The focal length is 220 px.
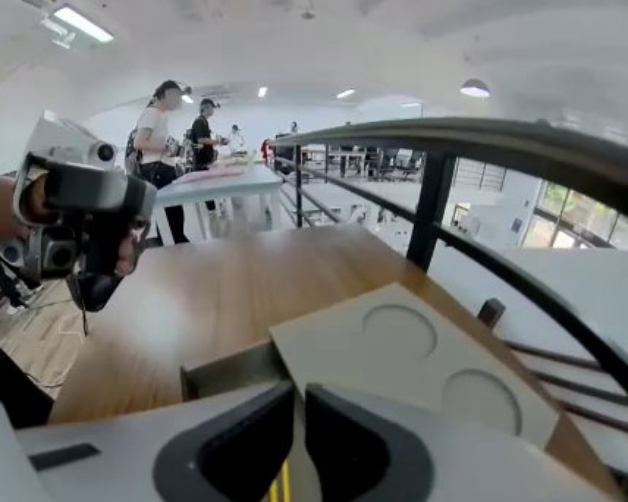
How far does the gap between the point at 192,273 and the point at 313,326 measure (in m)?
0.313

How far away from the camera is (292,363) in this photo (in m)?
0.182

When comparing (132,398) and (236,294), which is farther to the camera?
(236,294)

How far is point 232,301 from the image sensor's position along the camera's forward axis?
1.118 ft

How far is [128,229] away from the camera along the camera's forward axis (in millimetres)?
158

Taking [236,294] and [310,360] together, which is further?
[236,294]

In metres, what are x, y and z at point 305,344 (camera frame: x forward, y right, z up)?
(0.201, -0.008, -0.090)

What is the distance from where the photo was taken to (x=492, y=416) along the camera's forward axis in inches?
4.95

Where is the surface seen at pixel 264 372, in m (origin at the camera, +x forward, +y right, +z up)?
(0.220, -0.055, -0.134)

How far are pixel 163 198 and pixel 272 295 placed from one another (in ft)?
3.997

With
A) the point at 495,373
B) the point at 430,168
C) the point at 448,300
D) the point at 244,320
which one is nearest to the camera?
the point at 495,373

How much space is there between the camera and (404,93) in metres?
4.539

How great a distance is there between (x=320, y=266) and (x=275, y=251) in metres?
0.119

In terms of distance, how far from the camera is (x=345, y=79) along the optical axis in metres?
4.199

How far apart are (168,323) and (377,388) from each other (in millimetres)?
304

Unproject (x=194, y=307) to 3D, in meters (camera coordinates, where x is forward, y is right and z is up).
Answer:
(0.322, -0.194, -0.089)

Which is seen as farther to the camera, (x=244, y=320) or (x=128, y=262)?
(x=244, y=320)

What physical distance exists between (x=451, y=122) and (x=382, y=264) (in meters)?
0.319

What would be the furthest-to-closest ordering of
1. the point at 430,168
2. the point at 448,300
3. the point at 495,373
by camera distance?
the point at 430,168
the point at 448,300
the point at 495,373

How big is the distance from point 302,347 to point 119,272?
18.4 cm

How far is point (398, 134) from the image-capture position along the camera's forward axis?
53.8cm

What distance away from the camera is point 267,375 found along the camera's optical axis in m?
0.219

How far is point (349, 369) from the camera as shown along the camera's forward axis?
0.581ft
